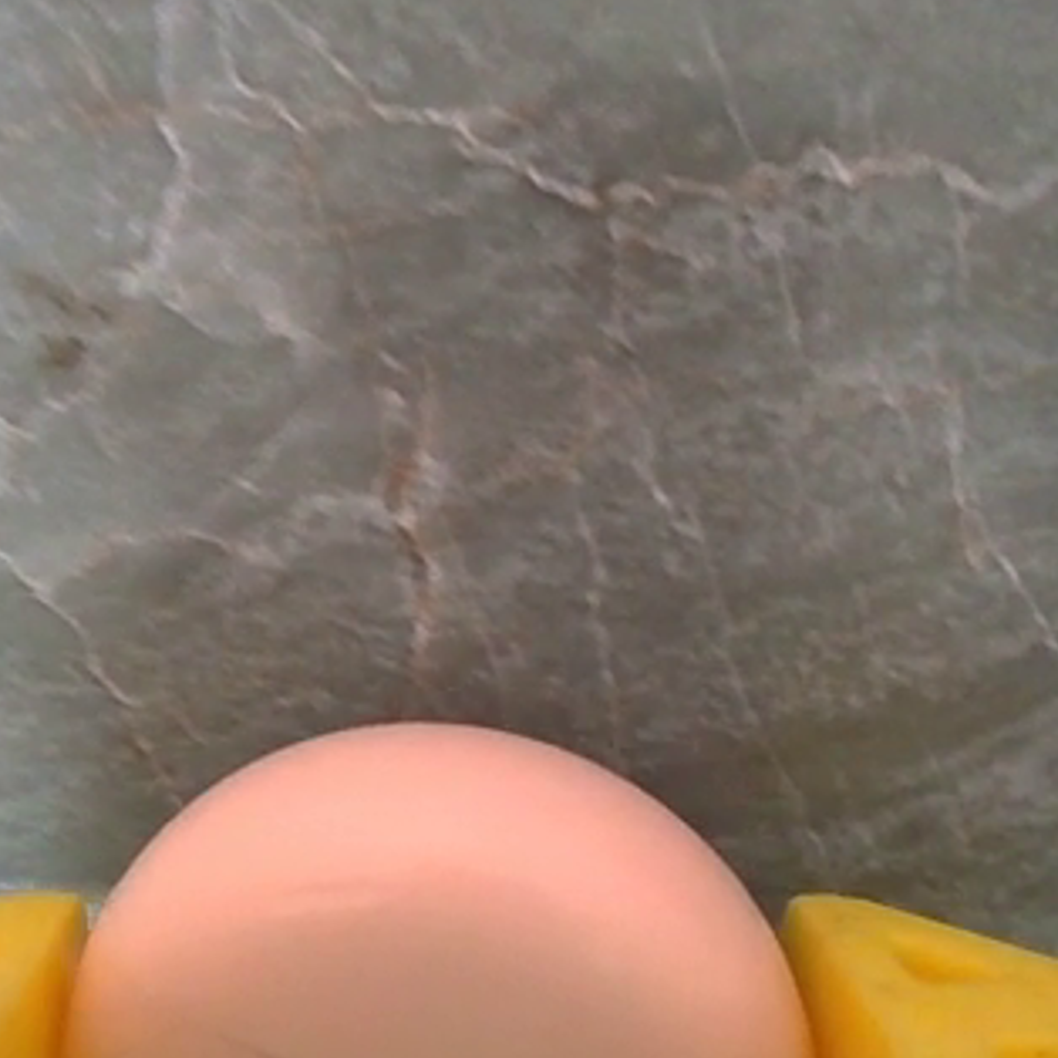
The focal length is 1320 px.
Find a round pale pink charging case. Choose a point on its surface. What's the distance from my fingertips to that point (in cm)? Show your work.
Where the fingertips would meet: at (443, 956), depth ≈ 9.3 cm
Round pale pink charging case: at (429, 1009), depth ≈ 7.7 cm
Forward = object depth - fingertip depth = 7.7 - 9.3 = -1.6 cm
Right of the fingertips ≈ -0.1 cm
Down from the fingertips ≈ -0.3 cm
Straight-line distance = √(forward² + right² + down²) = √((-1.6)² + (-0.1)² + (-0.3)²) = 1.6 cm
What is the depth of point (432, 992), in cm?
7.7
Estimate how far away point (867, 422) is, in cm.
9.1
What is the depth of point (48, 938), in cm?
8.2
